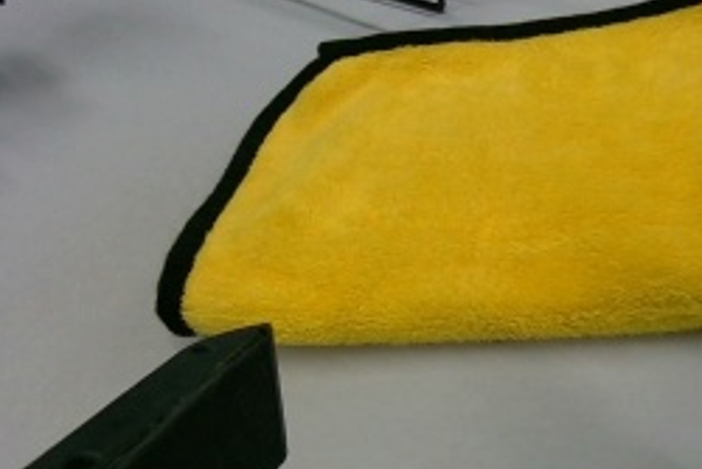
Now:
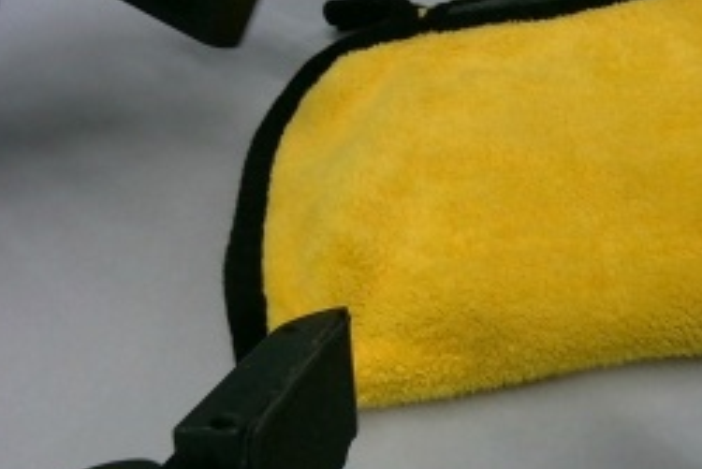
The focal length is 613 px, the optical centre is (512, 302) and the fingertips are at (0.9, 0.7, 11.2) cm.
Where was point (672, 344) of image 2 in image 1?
[510, 318]
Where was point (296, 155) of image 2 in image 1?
[282, 140]
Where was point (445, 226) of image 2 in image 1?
[367, 204]
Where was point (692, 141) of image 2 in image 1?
[584, 148]
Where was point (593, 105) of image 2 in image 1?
[516, 115]
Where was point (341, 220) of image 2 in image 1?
[290, 196]
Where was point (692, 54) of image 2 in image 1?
[613, 77]
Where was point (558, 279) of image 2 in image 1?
[434, 254]
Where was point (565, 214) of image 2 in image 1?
[461, 202]
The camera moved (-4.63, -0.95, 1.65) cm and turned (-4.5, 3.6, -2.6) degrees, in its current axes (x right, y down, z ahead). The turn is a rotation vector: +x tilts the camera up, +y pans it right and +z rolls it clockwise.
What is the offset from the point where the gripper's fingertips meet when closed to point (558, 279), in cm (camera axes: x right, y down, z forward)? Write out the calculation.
Match in image 1: (434, 254)
Lens distortion: small
Corrected for the turn = (434, 254) rotated by (4.5, -3.6, 2.6) degrees = (397, 200)
Parallax in x = 397 - 558 = -161 px
Pixels from centre = 397 - 512 = -115 px
Depth = (focal length * move right - pixels from centre * move ahead) / parallax = (613 * (-4.63) - (-115) * 1.65) / (-161) = (-2838.19 - (-189.75)) / (-161) = -2648.44 / (-161) = 16.4 cm
Right of the camera = (x - centre x) * depth / focal length = (558 - 512) * 16.4 / 613 = 1.2 cm
Down from the camera = (y - centre y) * depth / focal length = (279 - 302) * 16.4 / 613 = -0.6 cm
From the fingertips = (right, down, depth) - fingertips = (1.2, -0.6, 16.4) - (0.9, 0.7, 11.2) = (0.3, -1.3, 5.2) cm
Between the fingers? no
